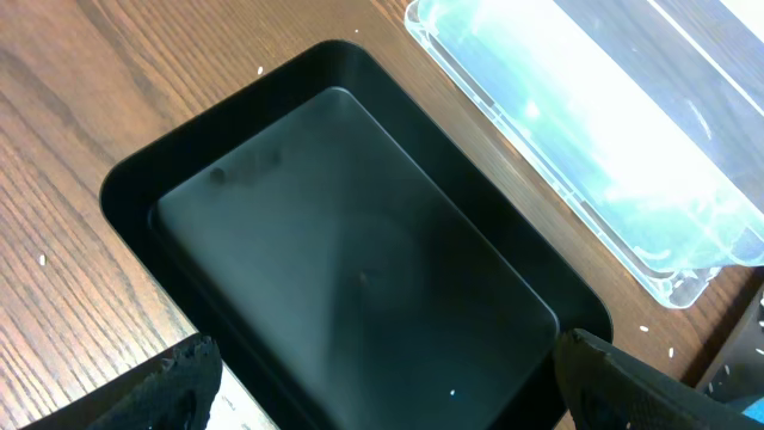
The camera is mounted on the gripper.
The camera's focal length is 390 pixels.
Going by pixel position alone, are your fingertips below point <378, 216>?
Yep.
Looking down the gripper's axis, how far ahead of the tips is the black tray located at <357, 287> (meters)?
Around 0.136 meters to go.
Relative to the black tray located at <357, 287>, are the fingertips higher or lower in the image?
The fingertips are lower in the image.
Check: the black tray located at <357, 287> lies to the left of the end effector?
yep
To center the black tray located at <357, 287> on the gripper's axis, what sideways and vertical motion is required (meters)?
Move 0.017 meters left and 0.081 meters down.
